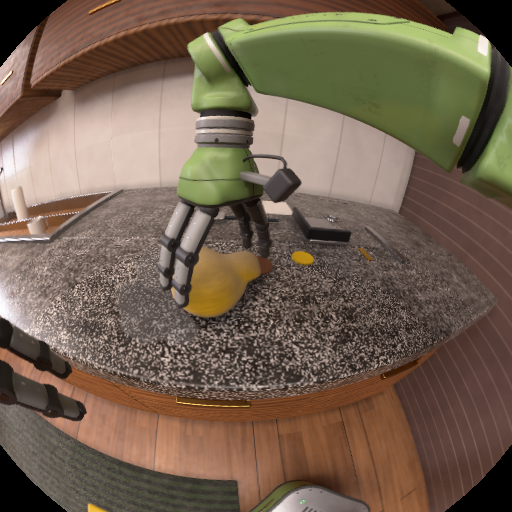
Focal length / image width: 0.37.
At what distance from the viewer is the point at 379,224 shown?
71.4 cm

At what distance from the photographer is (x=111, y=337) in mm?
200

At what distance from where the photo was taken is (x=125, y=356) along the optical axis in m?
0.18

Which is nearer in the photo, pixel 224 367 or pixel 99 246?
pixel 224 367

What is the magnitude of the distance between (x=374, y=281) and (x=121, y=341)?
0.49 m

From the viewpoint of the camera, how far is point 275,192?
0.14 metres

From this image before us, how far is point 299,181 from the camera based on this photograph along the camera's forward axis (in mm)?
140

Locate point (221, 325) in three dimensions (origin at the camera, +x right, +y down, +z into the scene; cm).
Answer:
(-4.9, 9.8, 25.4)

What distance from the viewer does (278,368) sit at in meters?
0.21

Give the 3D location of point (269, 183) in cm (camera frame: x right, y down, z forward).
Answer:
(1.1, -5.8, 14.4)

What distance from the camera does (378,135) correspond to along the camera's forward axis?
76.7 centimetres

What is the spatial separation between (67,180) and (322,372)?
1.51m

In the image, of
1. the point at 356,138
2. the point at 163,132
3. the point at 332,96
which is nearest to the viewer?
the point at 332,96

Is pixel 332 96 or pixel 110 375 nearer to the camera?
pixel 332 96

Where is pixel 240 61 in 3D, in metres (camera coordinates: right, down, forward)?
(-0.011, -0.133, 0.082)

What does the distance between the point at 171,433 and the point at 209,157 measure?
1.19m

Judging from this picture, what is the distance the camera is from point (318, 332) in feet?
0.84

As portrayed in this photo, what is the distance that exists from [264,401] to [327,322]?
14.85 inches

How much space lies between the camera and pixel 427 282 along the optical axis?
1.251 feet

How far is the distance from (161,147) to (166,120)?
139 millimetres

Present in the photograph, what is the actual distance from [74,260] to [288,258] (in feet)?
1.71

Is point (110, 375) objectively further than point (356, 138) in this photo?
No

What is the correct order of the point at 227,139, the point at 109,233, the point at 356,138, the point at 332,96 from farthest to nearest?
the point at 356,138
the point at 109,233
the point at 227,139
the point at 332,96
